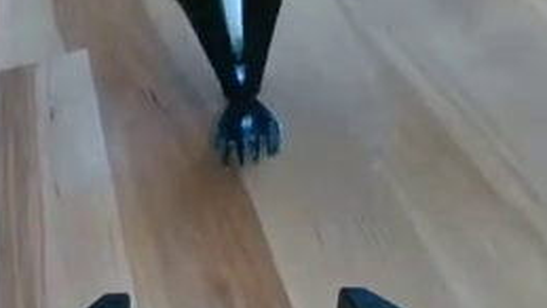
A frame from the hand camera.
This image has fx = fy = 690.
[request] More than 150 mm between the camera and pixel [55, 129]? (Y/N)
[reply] Y
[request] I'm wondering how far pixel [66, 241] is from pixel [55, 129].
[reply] 60 mm
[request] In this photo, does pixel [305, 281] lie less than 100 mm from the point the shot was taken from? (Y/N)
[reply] N
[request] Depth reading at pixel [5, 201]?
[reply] 236 mm
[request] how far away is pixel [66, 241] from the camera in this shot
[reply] 220 mm
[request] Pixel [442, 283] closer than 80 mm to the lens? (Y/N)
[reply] N
